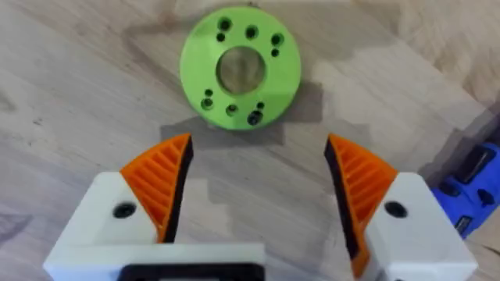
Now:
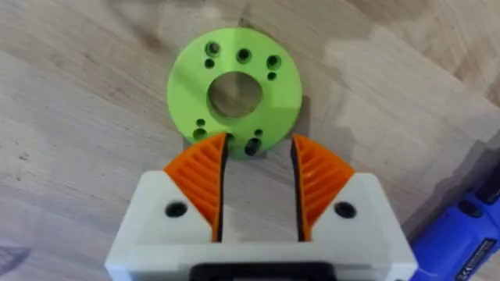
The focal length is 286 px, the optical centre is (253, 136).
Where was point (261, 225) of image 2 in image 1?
[257, 201]
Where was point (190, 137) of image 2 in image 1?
[198, 106]
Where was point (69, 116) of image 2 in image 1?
[85, 84]
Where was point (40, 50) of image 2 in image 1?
[66, 19]
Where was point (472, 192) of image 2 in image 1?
[451, 175]
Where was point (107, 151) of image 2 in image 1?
[117, 120]
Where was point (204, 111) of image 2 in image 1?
[213, 81]
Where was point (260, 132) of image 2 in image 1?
[262, 105]
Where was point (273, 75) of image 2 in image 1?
[276, 52]
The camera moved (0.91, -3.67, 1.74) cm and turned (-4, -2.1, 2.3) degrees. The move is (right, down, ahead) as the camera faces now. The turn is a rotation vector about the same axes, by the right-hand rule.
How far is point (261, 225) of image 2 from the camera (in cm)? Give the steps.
Same point in image 1: (257, 201)
Lens distortion: small
Corrected for the turn = (257, 201) rotated by (4, 2.1, -2.3) degrees = (270, 180)
Shift in y = 180 − 225 = -45 px
Pixels from centre = 180 − 136 = 44 px
Depth = (focal length × move down − pixels from centre × move ahead) ÷ shift = (286 × (-3.67) − 44 × 1.74) ÷ (-45) = (-1049.62 − 76.56) ÷ (-45) = -1126.18 ÷ (-45) = 25.0 cm
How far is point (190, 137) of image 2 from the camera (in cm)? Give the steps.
Same point in image 1: (198, 106)
Lens distortion: small
Corrected for the turn = (198, 106) rotated by (4, 2.1, -2.3) degrees = (207, 88)
Shift in y = 88 − 137 = -49 px
Pixels from centre = 88 − 136 = -48 px
Depth = (focal length × move down − pixels from centre × move ahead) ÷ shift = (286 × (-3.67) − (-48) × 1.74) ÷ (-49) = (-1049.62 − (-83.52)) ÷ (-49) = -966.1 ÷ (-49) = 19.7 cm
